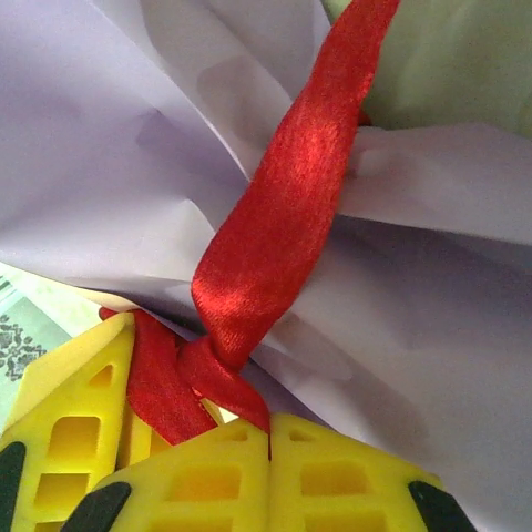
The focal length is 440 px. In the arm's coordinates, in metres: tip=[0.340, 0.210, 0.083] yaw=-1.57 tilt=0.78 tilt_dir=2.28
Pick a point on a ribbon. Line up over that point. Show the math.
Ribbon: at (286, 212)
Where the gripper would land: (301, 388)
Gap right in the image ~ -0.013 m
Gap up in the image ~ 0.042 m
Image right, in the arm's axes = (cos(yaw), sin(yaw)) = (cos(-1.57), sin(-1.57)) = (0.001, -1.000)
Image up, in the arm's axes = (-sin(yaw), cos(yaw)) = (1.000, 0.001)
Move = gap right * image right + gap up * image up = -0.013 * (0.001, -1.000) + 0.042 * (1.000, 0.001) = (0.042, 0.013) m
New position = tip + move = (0.340, 0.210) + (0.042, 0.013) = (0.382, 0.223) m
Distance to move = sqrt(0.042**2 + 0.013**2) = 0.044 m
Lined up already (within 0.02 m)? 0.044 >= 0.02, so no
